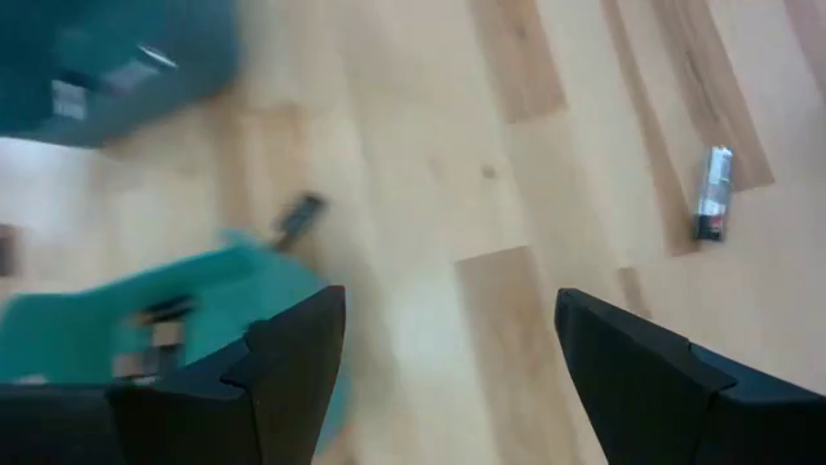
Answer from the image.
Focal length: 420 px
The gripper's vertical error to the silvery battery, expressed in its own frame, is 0.3 cm up.
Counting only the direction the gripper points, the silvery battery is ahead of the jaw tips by 12.0 cm.
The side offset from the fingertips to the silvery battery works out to 14.9 cm to the right.
